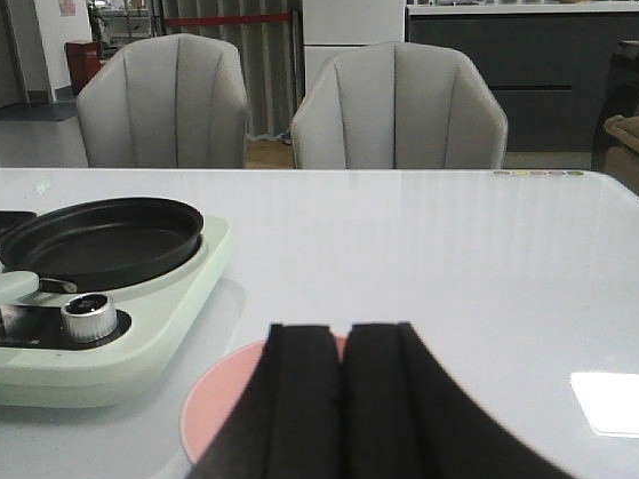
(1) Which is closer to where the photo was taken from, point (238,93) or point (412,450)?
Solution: Point (412,450).
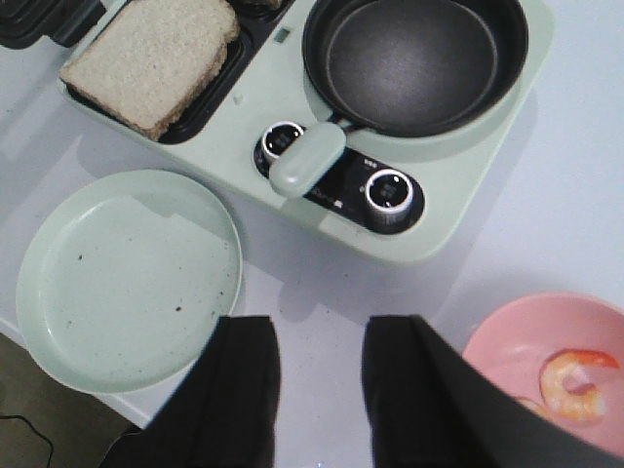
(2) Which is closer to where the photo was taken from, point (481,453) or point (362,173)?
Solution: Point (481,453).
